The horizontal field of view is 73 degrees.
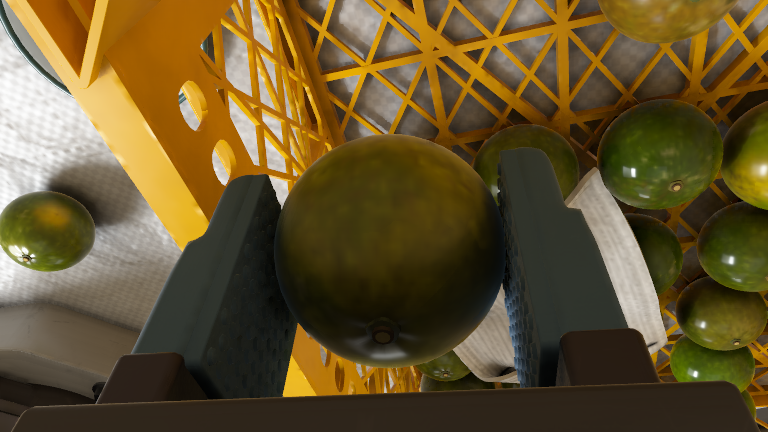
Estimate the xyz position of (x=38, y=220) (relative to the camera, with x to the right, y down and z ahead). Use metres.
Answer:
(-0.211, 0.003, 0.316)

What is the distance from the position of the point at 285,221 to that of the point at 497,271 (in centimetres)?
4.6

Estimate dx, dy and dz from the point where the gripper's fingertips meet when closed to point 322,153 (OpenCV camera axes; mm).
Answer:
(-35, -35, 148)

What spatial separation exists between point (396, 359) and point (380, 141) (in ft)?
0.152

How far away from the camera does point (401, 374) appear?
1.280 feet

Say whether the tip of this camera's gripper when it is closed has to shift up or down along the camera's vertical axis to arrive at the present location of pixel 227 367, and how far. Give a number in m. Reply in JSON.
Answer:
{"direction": "down", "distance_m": 0.026}

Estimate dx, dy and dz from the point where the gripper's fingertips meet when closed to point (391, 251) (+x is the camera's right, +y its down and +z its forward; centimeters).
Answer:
(-0.1, 0.5, -3.5)

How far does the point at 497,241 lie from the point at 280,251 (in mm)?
46

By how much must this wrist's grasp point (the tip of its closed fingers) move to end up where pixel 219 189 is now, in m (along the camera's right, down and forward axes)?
(-0.054, -0.010, 0.033)

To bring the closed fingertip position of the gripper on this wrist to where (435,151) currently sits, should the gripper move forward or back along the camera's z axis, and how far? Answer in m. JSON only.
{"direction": "back", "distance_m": 0.023}

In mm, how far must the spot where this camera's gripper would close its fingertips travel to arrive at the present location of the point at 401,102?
174

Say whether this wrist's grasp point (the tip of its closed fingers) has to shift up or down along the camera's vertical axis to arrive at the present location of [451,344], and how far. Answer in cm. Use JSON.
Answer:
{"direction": "down", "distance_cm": 2.6}

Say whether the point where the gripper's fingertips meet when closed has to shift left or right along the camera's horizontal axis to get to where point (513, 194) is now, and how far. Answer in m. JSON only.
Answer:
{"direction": "right", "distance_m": 0.024}

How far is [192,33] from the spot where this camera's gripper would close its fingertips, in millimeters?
91

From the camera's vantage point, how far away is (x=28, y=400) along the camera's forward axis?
0.415 meters

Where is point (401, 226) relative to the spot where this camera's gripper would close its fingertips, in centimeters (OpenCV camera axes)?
(0.1, 0.1, -3.4)

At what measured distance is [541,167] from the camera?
0.352 ft

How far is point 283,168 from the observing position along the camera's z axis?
1.072 feet

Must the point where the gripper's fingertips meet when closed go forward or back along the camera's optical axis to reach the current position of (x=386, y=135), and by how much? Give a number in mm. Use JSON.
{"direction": "back", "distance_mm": 19}

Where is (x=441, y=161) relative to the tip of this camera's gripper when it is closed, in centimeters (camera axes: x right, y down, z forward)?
(1.0, -1.3, -2.5)
